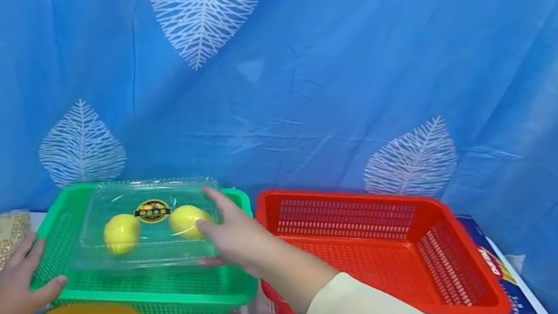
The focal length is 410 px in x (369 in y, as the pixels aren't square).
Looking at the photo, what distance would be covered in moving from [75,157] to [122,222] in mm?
206

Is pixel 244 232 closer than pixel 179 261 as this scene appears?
Yes

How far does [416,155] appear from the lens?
81.1cm

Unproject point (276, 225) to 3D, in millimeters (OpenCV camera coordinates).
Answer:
(-6, 151, 821)

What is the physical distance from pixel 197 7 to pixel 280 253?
394mm

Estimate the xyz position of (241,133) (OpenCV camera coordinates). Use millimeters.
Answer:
(-70, -48, 759)

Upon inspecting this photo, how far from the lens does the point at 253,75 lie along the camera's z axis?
2.292ft

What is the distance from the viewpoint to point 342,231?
0.855 m

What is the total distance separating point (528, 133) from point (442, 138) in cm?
13.8

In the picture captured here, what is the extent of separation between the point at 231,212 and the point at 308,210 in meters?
0.270

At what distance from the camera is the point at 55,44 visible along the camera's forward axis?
22.73 inches

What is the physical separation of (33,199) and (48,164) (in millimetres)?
97

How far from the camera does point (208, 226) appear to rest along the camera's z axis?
548 millimetres

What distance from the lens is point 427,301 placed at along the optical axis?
2.424 ft

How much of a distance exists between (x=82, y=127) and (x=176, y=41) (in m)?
0.250

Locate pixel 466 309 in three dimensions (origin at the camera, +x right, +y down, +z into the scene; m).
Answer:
(0.275, 0.254, 0.670)

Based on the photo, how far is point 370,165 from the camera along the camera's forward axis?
0.825 metres

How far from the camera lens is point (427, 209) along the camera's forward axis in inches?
32.12

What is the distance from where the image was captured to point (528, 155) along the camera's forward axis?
0.813m
